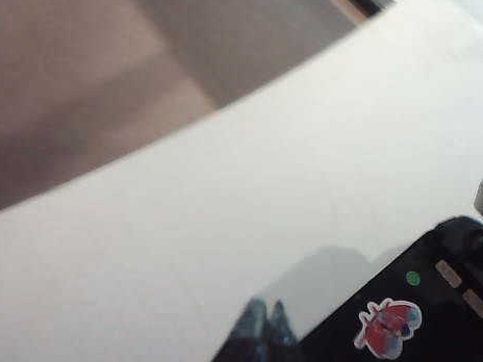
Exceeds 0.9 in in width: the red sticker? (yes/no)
Yes
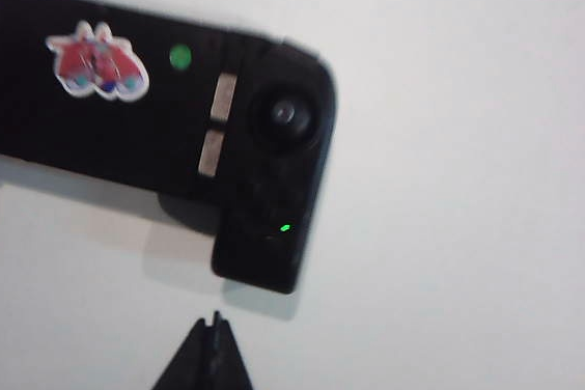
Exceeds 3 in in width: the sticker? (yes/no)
No
